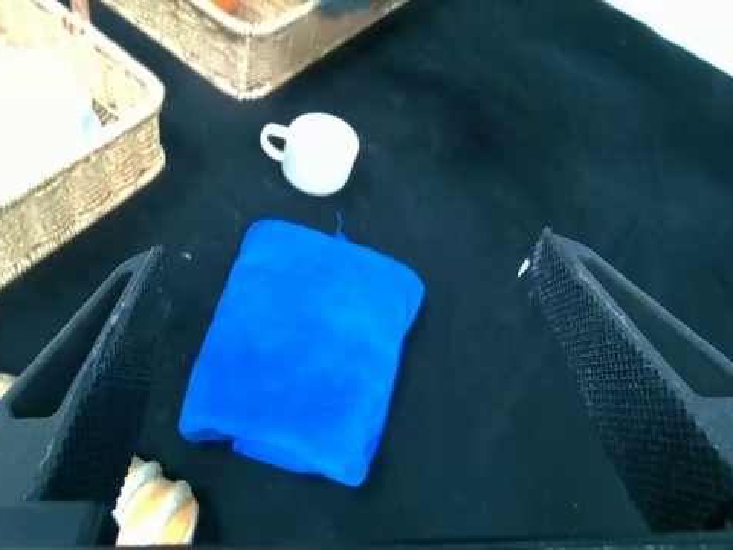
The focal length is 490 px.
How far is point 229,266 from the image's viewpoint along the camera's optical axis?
0.336m

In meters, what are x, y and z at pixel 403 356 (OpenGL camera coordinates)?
(0.024, -0.055, -0.340)

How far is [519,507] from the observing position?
0.310 meters

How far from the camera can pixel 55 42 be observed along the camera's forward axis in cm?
34.1

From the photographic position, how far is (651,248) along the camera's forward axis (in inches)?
18.59

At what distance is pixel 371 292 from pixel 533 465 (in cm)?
15.1

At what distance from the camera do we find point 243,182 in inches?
14.87

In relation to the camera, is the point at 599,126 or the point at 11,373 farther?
the point at 599,126

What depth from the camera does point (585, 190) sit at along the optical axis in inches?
19.25

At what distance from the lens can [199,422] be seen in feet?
0.820

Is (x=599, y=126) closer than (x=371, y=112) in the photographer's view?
No

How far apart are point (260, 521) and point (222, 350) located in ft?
0.312

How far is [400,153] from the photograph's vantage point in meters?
0.445

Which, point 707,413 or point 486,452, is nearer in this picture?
point 707,413

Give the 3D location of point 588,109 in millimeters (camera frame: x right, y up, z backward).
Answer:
(238, 180, -562)

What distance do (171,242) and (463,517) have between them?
25.6 centimetres

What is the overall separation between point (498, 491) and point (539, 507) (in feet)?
0.090
